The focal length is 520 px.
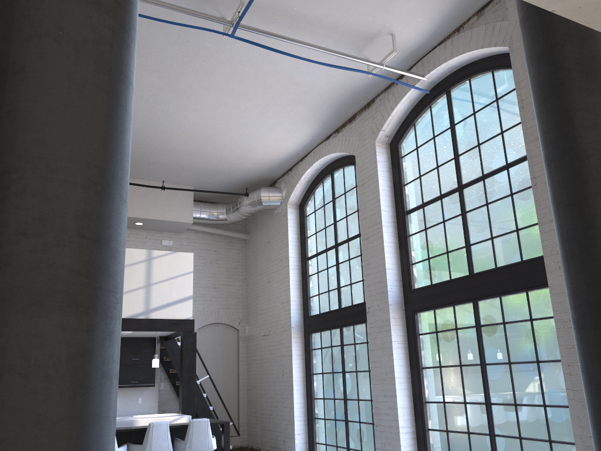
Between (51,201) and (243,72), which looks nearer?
(51,201)

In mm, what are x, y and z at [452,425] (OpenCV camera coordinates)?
(1815, 2295, 6226)

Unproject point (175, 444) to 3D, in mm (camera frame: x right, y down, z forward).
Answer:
(-1701, 2867, 7065)

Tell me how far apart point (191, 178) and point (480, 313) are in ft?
21.8

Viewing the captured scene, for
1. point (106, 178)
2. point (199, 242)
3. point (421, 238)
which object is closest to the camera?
point (106, 178)

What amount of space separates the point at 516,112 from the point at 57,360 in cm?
557

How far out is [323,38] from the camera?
6.40m

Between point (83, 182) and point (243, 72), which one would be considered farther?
point (243, 72)

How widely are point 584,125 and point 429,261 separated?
3.82 m

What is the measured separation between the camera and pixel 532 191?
549cm

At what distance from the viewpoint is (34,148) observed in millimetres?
1576

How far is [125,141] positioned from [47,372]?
32.2 inches

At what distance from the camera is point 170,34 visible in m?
6.22

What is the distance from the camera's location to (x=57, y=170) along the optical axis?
1.59 meters

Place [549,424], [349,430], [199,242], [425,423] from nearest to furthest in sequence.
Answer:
[549,424] → [425,423] → [349,430] → [199,242]

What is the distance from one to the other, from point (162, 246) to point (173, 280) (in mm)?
3027

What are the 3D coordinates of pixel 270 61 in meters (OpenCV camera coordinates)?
(-0.40, -2.25, 6.83)

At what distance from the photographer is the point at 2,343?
55.7 inches

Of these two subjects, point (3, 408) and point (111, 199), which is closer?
point (3, 408)

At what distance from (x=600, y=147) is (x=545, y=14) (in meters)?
1.01

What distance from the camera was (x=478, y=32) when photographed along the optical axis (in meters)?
5.96

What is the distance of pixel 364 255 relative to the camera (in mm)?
7650

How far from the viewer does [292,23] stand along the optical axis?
610 cm
